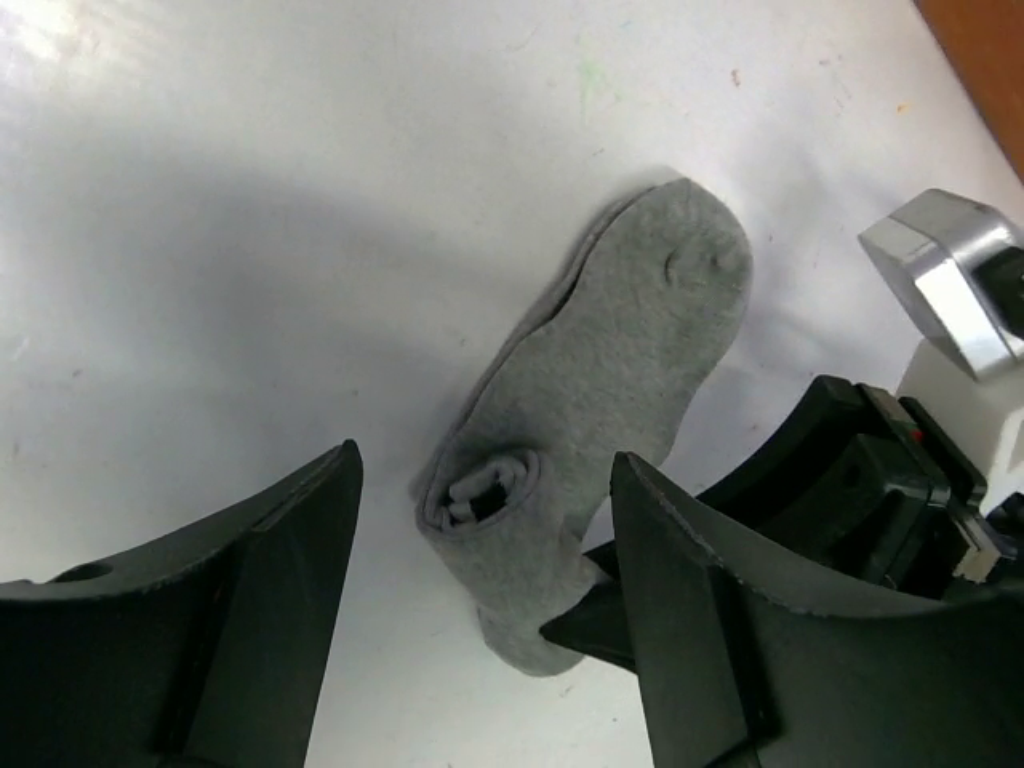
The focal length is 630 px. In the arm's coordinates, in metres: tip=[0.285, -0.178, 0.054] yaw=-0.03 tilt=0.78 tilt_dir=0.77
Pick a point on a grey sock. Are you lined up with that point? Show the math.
Grey sock: pixel (596, 376)
Spot straight below the gripper: (401, 402)
Gap right in the picture ≈ 0.072 m
Gap up in the picture ≈ -0.005 m (measured in the arm's xy plane; from this camera angle, the point appears above the landing spot)
Picture right, in the arm's axes = (cos(yaw), sin(yaw)) = (cos(-0.03), sin(-0.03)) = (1.000, -0.030)
Picture up, in the arm's axes = (-sin(yaw), cos(yaw)) = (0.030, 1.000)
Move = gap right · picture right + gap up · picture up = 0.072 · (1.000, -0.030) + (-0.005) · (0.030, 1.000) = (0.072, -0.007) m
Target = tip + move = (0.285, -0.178) + (0.072, -0.007) = (0.357, -0.185) m
Length of the move = √(0.072² + (-0.007)²) = 0.072 m
Lined up (within 0.02 m)? 0.072 ≥ 0.02, so no
